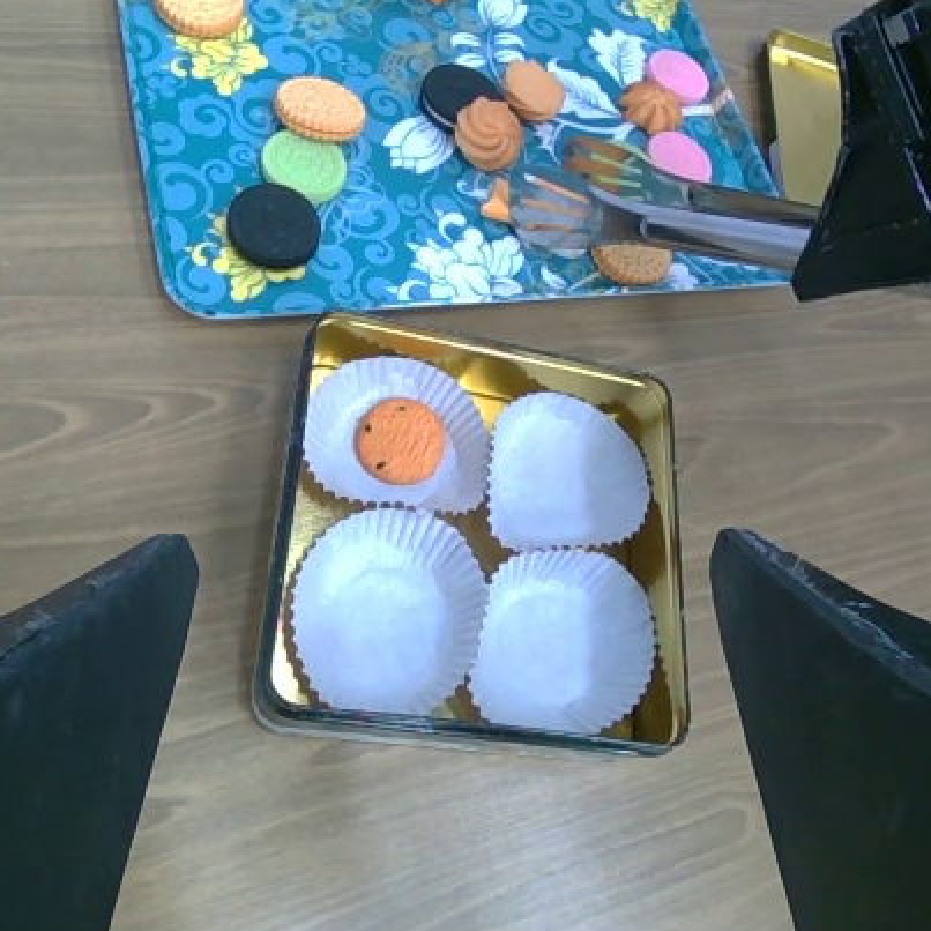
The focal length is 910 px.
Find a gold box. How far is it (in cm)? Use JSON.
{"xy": [495, 373], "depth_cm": 42.9}
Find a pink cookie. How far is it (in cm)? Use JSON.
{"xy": [675, 70], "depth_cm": 59.1}
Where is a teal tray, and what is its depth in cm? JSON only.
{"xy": [410, 243], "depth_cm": 47.4}
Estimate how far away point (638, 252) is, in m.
0.493
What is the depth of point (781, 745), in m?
0.119
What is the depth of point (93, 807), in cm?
11.1
